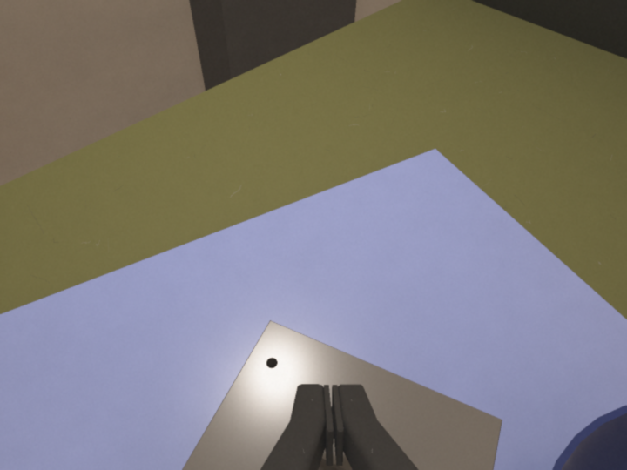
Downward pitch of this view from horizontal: 50 degrees
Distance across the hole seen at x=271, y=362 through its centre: 0.5 cm
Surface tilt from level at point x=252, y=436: 0 degrees
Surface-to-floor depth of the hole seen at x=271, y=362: 0.9 cm
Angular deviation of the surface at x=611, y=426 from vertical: 16 degrees
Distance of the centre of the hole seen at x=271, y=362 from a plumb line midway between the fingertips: 3.6 cm
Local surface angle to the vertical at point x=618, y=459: 35 degrees
